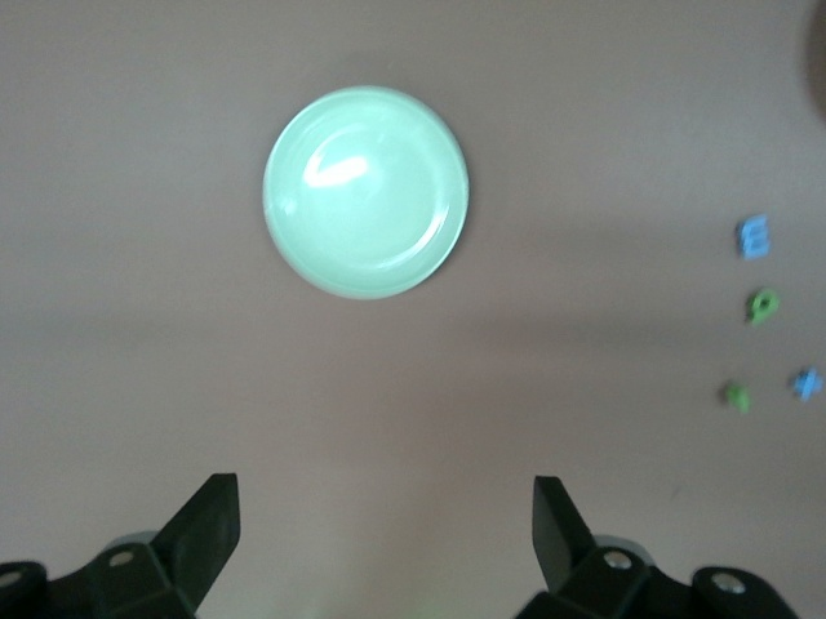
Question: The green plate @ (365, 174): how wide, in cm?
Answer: 20.4 centimetres or so.

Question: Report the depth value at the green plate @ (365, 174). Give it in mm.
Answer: Around 505 millimetres.

